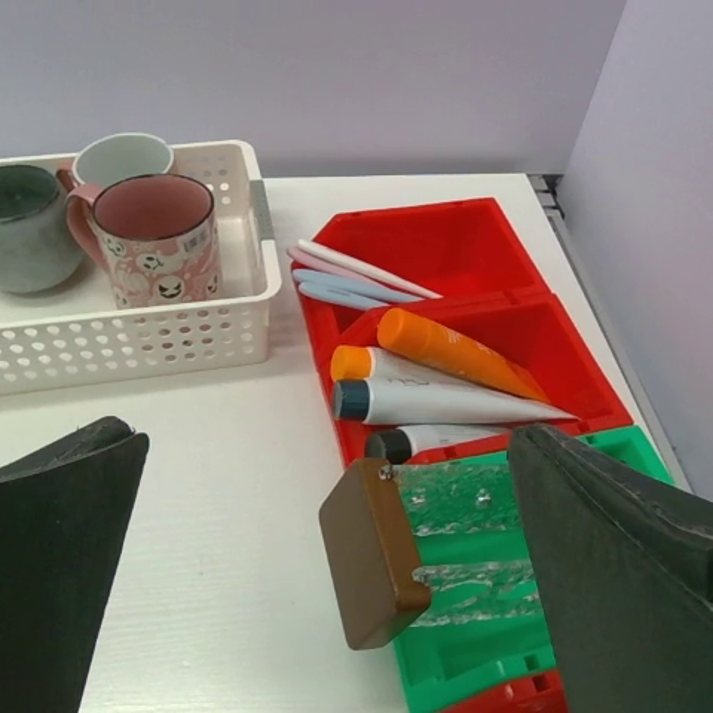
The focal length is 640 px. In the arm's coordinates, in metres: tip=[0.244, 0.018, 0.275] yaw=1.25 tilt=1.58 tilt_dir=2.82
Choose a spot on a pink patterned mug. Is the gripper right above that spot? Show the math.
Pink patterned mug: pixel (158, 245)
Where the gripper would land: (314, 706)
Gap right in the picture ≈ -0.112 m
Gap up in the picture ≈ 0.255 m
Picture right, in the arm's axes = (cos(yaw), sin(yaw)) = (cos(1.25), sin(1.25)) = (0.315, 0.949)
Picture up, in the arm's axes = (-sin(yaw), cos(yaw)) = (-0.949, 0.315)
Move = gap right * picture right + gap up * picture up = -0.112 * (0.315, 0.949) + 0.255 * (-0.949, 0.315) = (-0.277, -0.026) m
Target = tip + move = (0.244, 0.018) + (-0.277, -0.026) = (-0.033, -0.008) m
Length of the move = sqrt((-0.277)^2 + (-0.026)^2) = 0.278 m
Lined up (within 0.02 m)? 0.278 >= 0.02, so no
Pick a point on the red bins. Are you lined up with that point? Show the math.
Red bins: pixel (455, 223)
Where the gripper would land: (314, 706)
Gap right in the picture ≈ 0.115 m
Gap up in the picture ≈ 0.365 m
Picture right, in the arm's axes = (cos(yaw), sin(yaw)) = (cos(1.25), sin(1.25)) = (0.315, 0.949)
Picture up, in the arm's axes = (-sin(yaw), cos(yaw)) = (-0.949, 0.315)
Move = gap right * picture right + gap up * picture up = 0.115 * (0.315, 0.949) + 0.365 * (-0.949, 0.315) = (-0.310, 0.224) m
Target = tip + move = (0.244, 0.018) + (-0.310, 0.224) = (-0.066, 0.242) m
Length of the move = sqrt((-0.310)^2 + 0.224^2) = 0.382 m
Lined up (within 0.02 m)? 0.382 >= 0.02, so no
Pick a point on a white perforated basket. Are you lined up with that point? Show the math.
White perforated basket: pixel (67, 349)
Where the gripper would land: (314, 706)
Gap right in the picture ≈ -0.183 m
Gap up in the picture ≈ 0.220 m
Picture right, in the arm's axes = (cos(yaw), sin(yaw)) = (cos(1.25), sin(1.25)) = (0.315, 0.949)
Picture up, in the arm's axes = (-sin(yaw), cos(yaw)) = (-0.949, 0.315)
Move = gap right * picture right + gap up * picture up = -0.183 * (0.315, 0.949) + 0.220 * (-0.949, 0.315) = (-0.266, -0.104) m
Target = tip + move = (0.244, 0.018) + (-0.266, -0.104) = (-0.022, -0.086) m
Length of the move = sqrt((-0.266)^2 + (-0.104)^2) = 0.286 m
Lined up (within 0.02 m)? 0.286 >= 0.02, so no
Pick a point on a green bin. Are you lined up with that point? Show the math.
Green bin: pixel (484, 626)
Where the gripper would land: (314, 706)
Gap right in the picture ≈ 0.100 m
Gap up in the picture ≈ 0.038 m
Picture right, in the arm's axes = (cos(yaw), sin(yaw)) = (cos(1.25), sin(1.25)) = (0.315, 0.949)
Picture up, in the arm's axes = (-sin(yaw), cos(yaw)) = (-0.949, 0.315)
Move = gap right * picture right + gap up * picture up = 0.100 * (0.315, 0.949) + 0.038 * (-0.949, 0.315) = (-0.005, 0.107) m
Target = tip + move = (0.244, 0.018) + (-0.005, 0.107) = (0.239, 0.125) m
Length of the move = sqrt((-0.005)^2 + 0.107^2) = 0.107 m
Lined up (within 0.02 m)? 0.107 >= 0.02, so no
